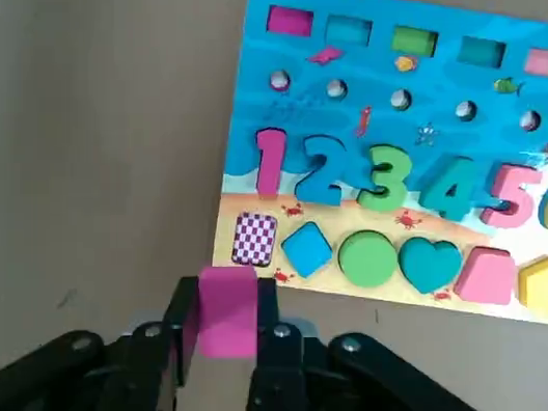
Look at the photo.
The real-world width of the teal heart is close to 3.6 cm.
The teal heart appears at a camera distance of 23.9 cm.
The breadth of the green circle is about 3.5 cm.
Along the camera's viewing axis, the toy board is 22.7 cm out.
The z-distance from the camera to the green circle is 23.9 cm.
